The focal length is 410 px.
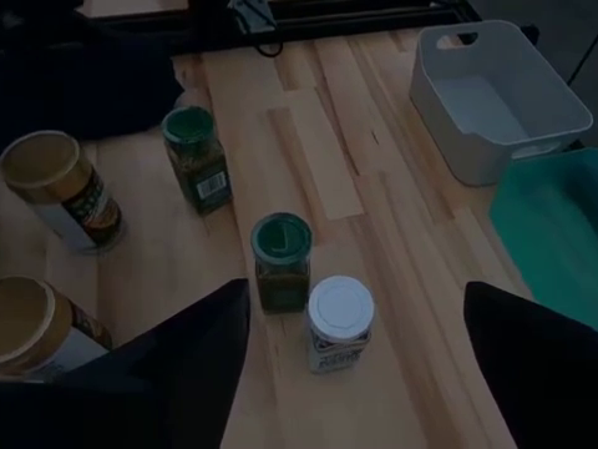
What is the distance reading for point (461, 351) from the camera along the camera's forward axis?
0.363 metres

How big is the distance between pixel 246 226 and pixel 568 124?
1.243 ft

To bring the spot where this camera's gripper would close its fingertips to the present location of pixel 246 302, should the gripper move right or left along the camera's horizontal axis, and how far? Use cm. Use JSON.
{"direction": "left", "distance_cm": 3.1}

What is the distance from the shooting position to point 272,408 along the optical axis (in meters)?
0.336

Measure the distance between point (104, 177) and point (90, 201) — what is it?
10.5 centimetres

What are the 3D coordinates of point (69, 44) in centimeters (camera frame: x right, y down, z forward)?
(-29.1, -22.8, 53.2)

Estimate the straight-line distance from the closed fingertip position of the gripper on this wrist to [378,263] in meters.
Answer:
0.308

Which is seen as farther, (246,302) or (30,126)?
(30,126)

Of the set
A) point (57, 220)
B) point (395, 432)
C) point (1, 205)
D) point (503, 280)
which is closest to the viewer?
point (395, 432)

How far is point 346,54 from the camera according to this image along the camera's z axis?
0.586m

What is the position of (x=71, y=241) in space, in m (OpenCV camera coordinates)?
(-0.213, 0.016, 0.394)

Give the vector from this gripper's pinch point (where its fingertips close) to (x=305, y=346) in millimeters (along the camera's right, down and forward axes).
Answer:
(-11, 90, 255)

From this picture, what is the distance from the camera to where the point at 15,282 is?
0.273 metres

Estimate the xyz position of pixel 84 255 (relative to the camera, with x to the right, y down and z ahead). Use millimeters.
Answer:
(-209, 30, 408)

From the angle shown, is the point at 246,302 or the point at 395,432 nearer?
the point at 246,302

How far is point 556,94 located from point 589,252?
0.610 feet

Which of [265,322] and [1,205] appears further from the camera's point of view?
[1,205]

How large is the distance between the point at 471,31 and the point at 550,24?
2181 millimetres

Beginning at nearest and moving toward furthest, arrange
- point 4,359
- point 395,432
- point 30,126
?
point 4,359 < point 395,432 < point 30,126

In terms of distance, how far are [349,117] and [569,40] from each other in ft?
7.331

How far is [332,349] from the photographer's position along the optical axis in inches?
11.44

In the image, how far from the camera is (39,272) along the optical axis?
396mm

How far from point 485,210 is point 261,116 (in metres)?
0.291

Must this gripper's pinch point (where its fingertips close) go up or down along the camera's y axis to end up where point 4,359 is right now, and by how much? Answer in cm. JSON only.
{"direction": "down", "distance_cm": 6.0}

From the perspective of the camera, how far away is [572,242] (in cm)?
42.5

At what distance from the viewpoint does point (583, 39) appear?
6.791 ft

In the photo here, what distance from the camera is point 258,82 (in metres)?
0.547
